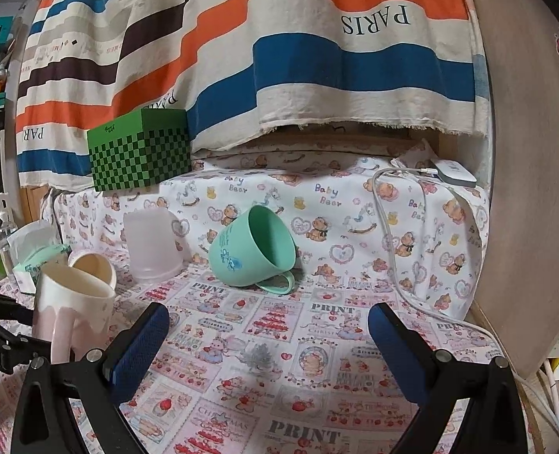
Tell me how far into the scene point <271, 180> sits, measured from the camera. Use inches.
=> Somewhere near 12.5 in.
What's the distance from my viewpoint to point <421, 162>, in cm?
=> I'd estimate 33.1 cm.
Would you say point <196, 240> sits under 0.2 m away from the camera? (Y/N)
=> N
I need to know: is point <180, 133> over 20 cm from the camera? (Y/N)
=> Y
